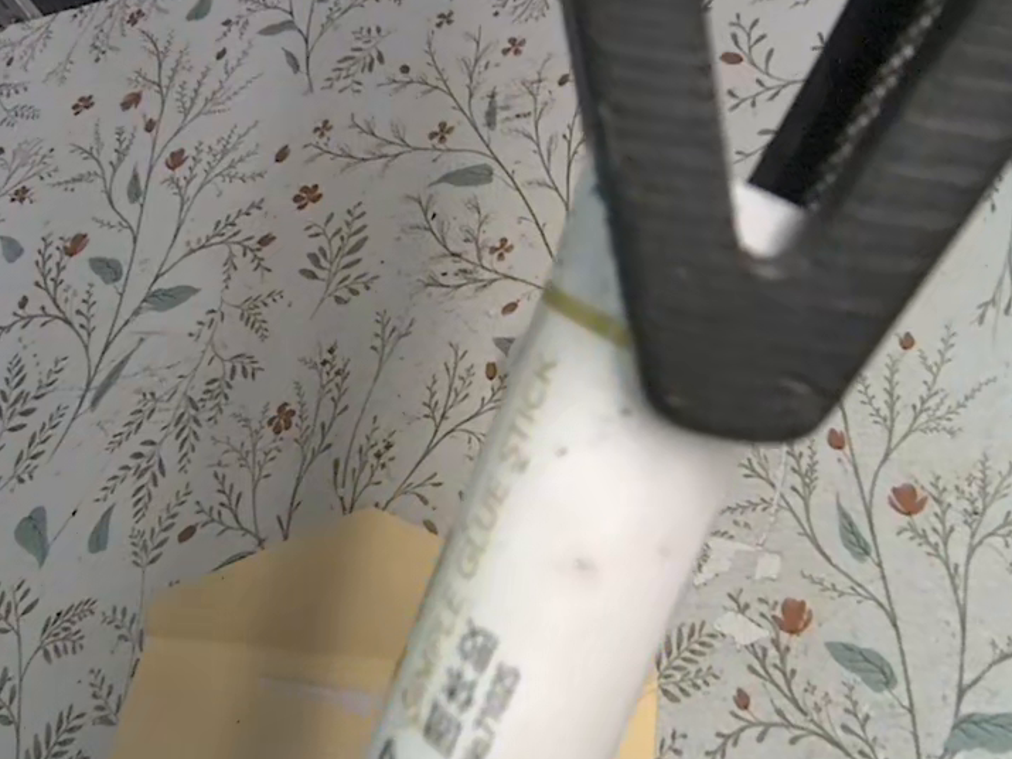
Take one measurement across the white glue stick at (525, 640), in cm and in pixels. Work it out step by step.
Actual size ≈ 2.4 cm
Edge pixels: (424, 600), (643, 687)
Size in pixels = √((643 − 424)² + (687 − 600)²) = 236 px
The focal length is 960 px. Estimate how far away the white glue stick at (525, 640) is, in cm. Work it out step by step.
Depth = focal length × actual size / size in pixels = 960 × 2.4 / 236 = 9.8 cm
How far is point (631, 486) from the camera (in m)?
0.088
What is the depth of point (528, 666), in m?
0.093
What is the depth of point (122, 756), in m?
0.388
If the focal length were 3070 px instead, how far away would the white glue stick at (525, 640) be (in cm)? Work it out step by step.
Depth = focal length × actual size / size in pixels = 3070 × 2.4 / 236 = 31.2 cm
